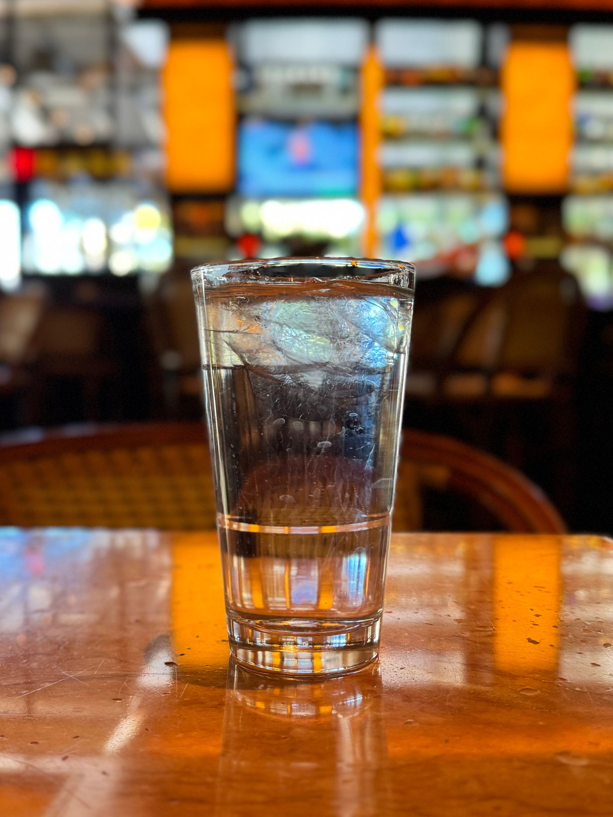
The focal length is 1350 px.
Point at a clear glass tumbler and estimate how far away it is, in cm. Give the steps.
Location: (303, 451)
Endpoints: (303, 258), (303, 673)
Size in pixels = 673 - 258 = 415 px
Physical size ≈ 16.0 cm
Depth = focal length · physical size / size in pixels = 1350 · 16.0 / 415 = 52.0 cm
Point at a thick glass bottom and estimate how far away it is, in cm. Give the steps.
Location: (302, 644)
Endpoints: (230, 641), (377, 646)
Size in pixels = √((377 - 230)² + (646 - 641)²) = 147 px
Physical size ≈ 5.7 cm
Depth = focal length · physical size / size in pixels = 1350 · 5.7 / 147 = 52.3 cm
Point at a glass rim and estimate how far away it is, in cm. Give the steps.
Location: (304, 260)
Endpoints: (193, 268), (413, 268)
Size in pixels = 413 - 193 = 220 px
Physical size ≈ 8.5 cm
Depth = focal length · physical size / size in pixels = 1350 · 8.5 / 220 = 52.2 cm
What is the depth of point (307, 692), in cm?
49.7
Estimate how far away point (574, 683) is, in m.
0.505
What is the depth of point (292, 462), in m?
0.513
